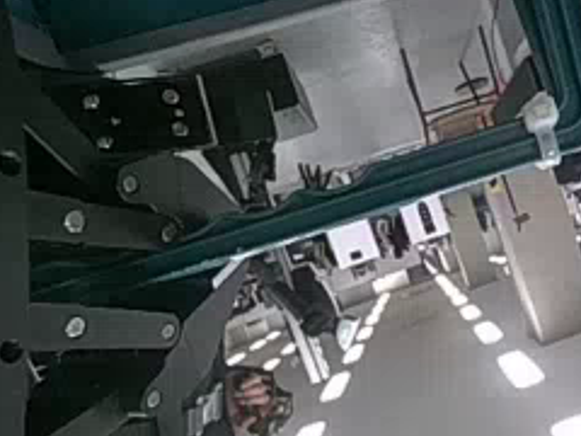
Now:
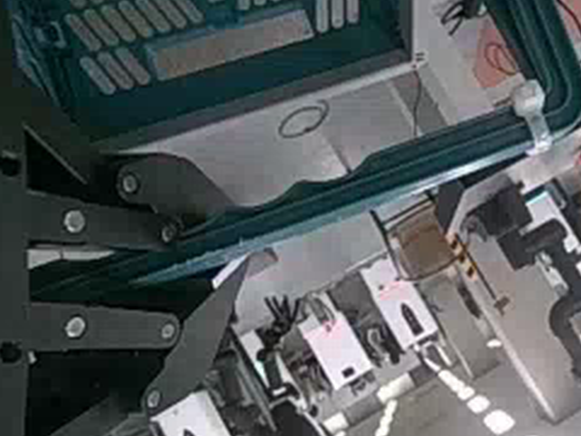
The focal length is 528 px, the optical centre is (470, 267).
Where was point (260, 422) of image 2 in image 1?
[280, 280]
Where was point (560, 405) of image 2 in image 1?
[551, 329]
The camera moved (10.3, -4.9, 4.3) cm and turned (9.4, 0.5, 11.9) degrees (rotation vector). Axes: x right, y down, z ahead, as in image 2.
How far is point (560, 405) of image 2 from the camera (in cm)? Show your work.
Match in image 1: (551, 329)
Lens distortion: small
With the camera's turn undone = (551, 329) rotated by (-9.4, -0.5, -11.9) degrees = (569, 400)
Disparity in x = 569 − 560 = 9 px, too small to triangulate
Estimated depth ≈ 534.3 cm
